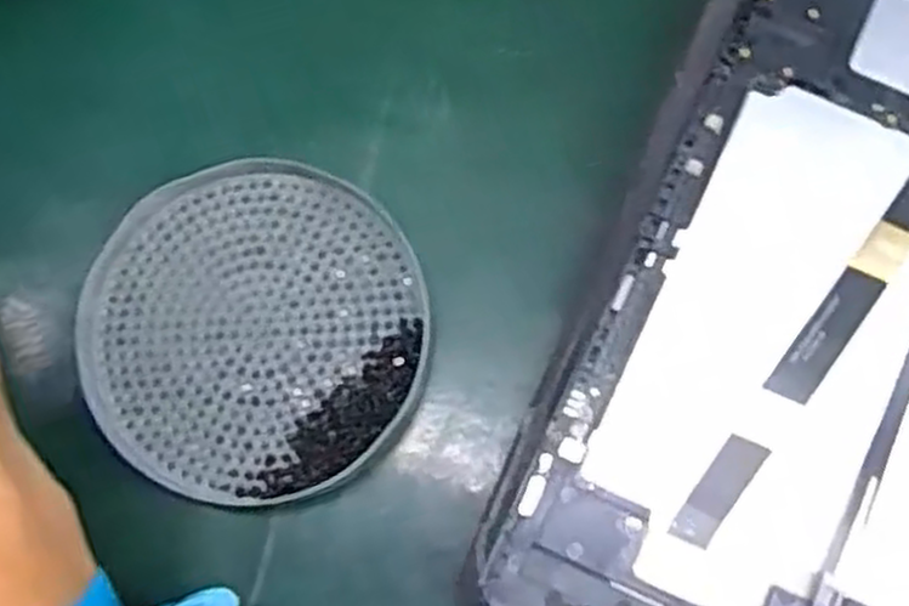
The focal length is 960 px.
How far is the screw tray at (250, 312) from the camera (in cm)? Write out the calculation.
Opposite edges: (74, 332), (429, 332)
True span ≈ 12.2 cm
Span in pixels = 429 - 74 = 355 px
Distance = focal length × true span / span in pixels = 960 × 12.2 / 355 = 33.0 cm
